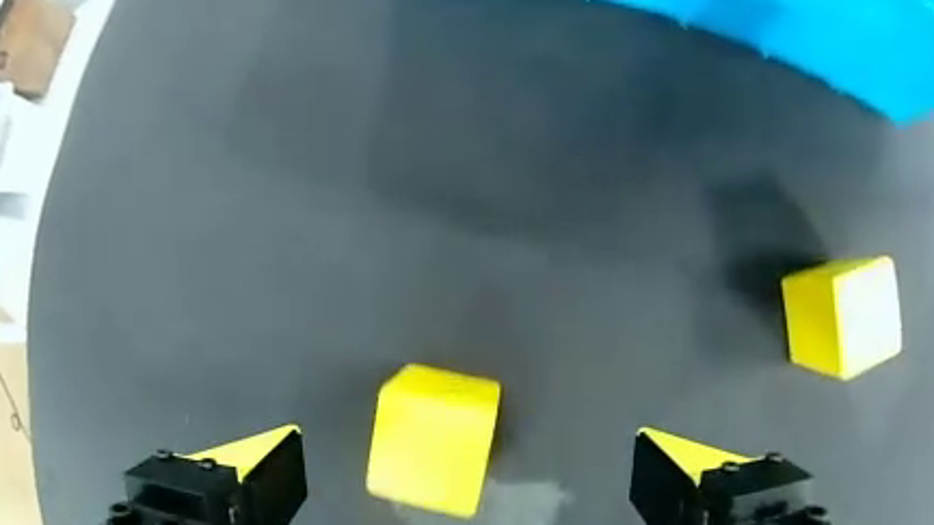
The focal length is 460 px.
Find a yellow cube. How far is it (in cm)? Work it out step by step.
Location: (433, 437)
Opposite edges: (372, 426), (491, 452)
Apparent span = sqrt((491 - 372)^2 + (452 - 426)^2) = 122 px
Physical span ≈ 3.1 cm
Distance = focal length * physical span / apparent span = 460 * 3.1 / 122 = 11.7 cm
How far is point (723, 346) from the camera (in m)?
0.131
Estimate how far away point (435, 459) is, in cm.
11.0
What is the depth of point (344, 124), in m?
0.146
